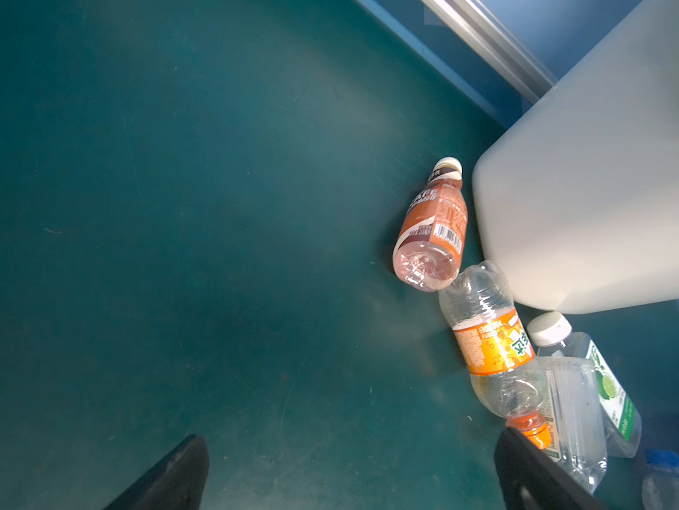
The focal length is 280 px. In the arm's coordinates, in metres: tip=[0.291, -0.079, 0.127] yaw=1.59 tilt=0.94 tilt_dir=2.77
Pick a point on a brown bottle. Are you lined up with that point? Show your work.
Brown bottle: pixel (432, 225)
Going straight down, the gripper lands at: (266, 415)
Error right in the picture ≈ 0.106 m
Error up in the picture ≈ 0.128 m
Picture right, in the arm's axes = (cos(yaw), sin(yaw)) = (cos(1.59), sin(1.59)) = (-0.019, 1.000)
Picture up, in the arm's axes = (-sin(yaw), cos(yaw)) = (-1.000, -0.019)
Move = error right × picture right + error up × picture up = 0.106 × (-0.019, 1.000) + 0.128 × (-1.000, -0.019) = (-0.130, 0.104) m
Target = tip + move = (0.291, -0.079) + (-0.130, 0.104) = (0.161, 0.025) m
Length of the move = √((-0.130)² + 0.104²) = 0.166 m
Lined up (within 0.02 m)? 0.166 ≥ 0.02, so no
